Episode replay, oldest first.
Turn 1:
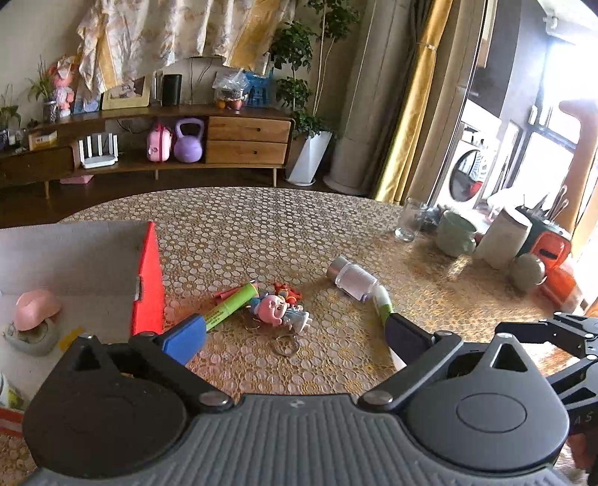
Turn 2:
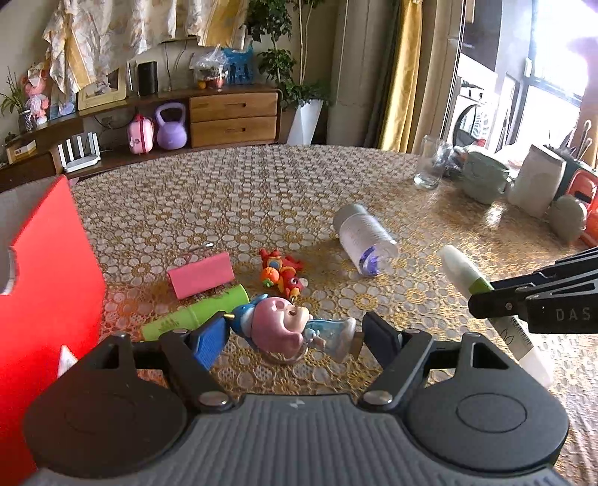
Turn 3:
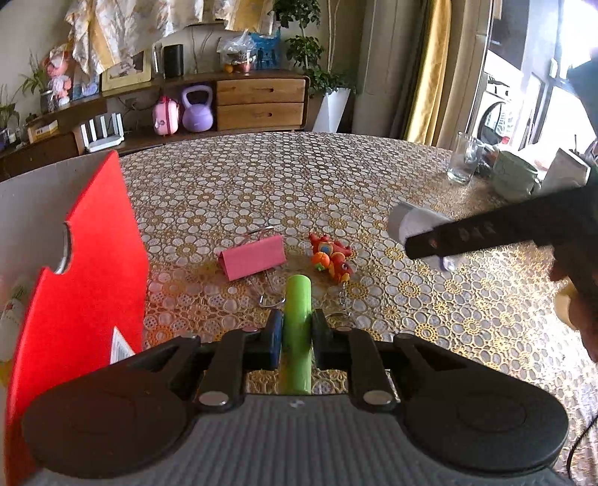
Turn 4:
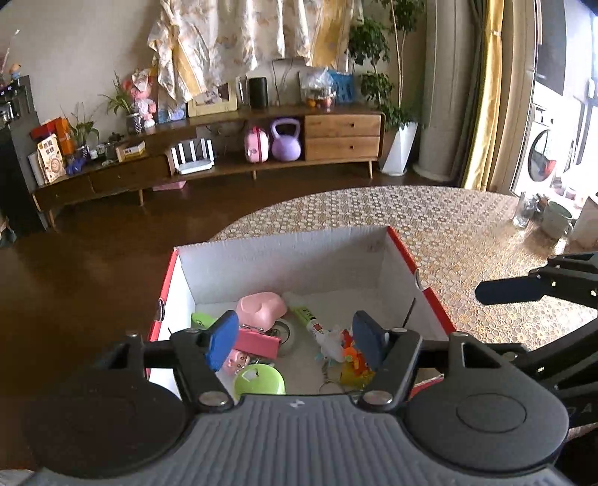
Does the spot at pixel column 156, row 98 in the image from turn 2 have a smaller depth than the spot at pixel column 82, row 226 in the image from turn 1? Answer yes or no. no
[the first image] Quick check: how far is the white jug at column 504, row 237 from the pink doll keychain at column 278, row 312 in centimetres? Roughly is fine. 53 cm
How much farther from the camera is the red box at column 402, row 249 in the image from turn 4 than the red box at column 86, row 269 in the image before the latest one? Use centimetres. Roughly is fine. 21 cm
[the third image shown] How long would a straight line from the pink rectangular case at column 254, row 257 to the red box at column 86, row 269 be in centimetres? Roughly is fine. 13 cm
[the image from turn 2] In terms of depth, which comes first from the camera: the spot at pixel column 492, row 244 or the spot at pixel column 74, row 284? the spot at pixel column 74, row 284
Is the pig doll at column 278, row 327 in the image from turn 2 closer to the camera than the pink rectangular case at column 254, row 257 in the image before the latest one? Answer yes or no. yes
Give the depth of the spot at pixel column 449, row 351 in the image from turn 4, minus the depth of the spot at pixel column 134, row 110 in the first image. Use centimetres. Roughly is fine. -125 cm
